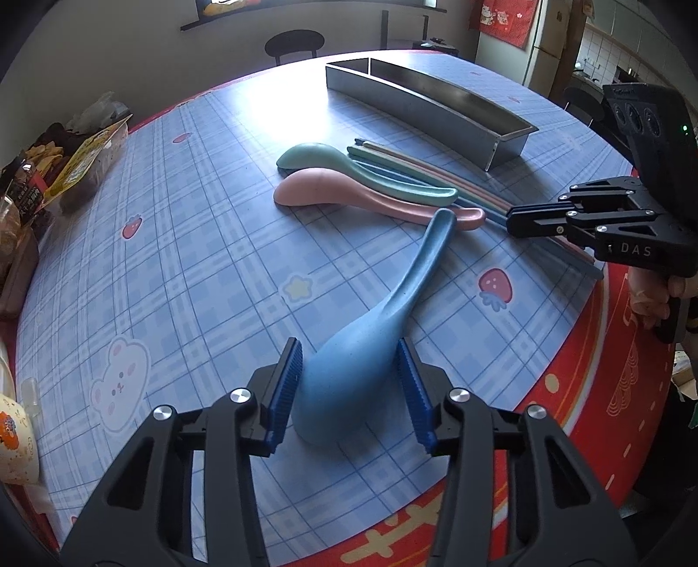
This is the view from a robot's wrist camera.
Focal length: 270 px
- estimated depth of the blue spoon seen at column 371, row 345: 11 centimetres
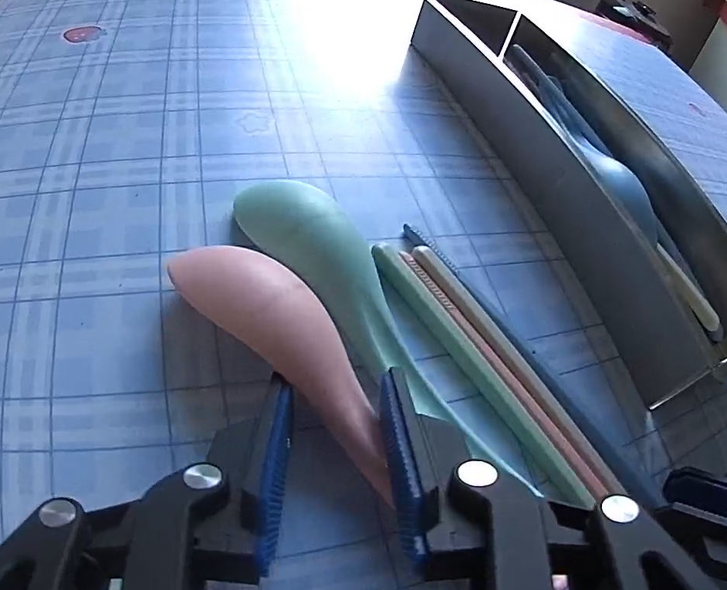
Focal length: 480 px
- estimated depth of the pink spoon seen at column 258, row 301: 12 centimetres
